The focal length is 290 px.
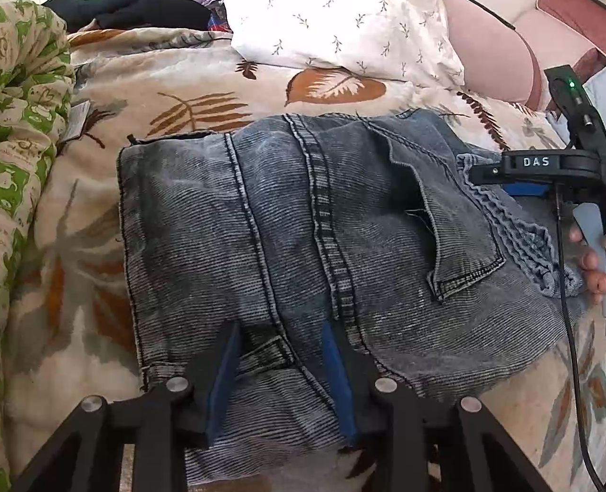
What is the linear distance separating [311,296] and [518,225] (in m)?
0.195

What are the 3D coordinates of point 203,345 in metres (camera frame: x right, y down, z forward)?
(-0.038, 0.038, 0.103)

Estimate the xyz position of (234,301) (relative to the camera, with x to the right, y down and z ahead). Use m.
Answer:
(-0.027, 0.022, 0.112)

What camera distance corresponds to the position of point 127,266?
11.4 centimetres

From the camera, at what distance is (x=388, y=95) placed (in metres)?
0.329

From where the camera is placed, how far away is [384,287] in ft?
0.417

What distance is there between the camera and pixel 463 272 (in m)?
0.147

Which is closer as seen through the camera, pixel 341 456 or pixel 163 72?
pixel 341 456

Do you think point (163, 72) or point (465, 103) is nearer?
point (163, 72)

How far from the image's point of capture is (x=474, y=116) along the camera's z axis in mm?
365

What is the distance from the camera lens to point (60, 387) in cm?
8.8

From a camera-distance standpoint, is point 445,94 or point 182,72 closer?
point 182,72

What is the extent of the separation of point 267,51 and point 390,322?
34.9cm

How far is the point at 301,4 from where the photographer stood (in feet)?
0.908

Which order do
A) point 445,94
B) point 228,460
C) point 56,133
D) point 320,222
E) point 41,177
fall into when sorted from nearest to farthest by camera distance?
point 228,460 < point 320,222 < point 41,177 < point 56,133 < point 445,94

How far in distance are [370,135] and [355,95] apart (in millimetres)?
194

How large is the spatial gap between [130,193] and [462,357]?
0.181 metres

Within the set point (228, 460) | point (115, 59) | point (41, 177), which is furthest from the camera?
point (115, 59)

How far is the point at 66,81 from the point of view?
0.179 m

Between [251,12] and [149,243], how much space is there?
0.339 meters

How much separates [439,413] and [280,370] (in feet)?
0.216

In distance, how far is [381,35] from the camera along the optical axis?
0.310 meters

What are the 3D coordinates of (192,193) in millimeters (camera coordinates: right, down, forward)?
(-49, -24, 123)
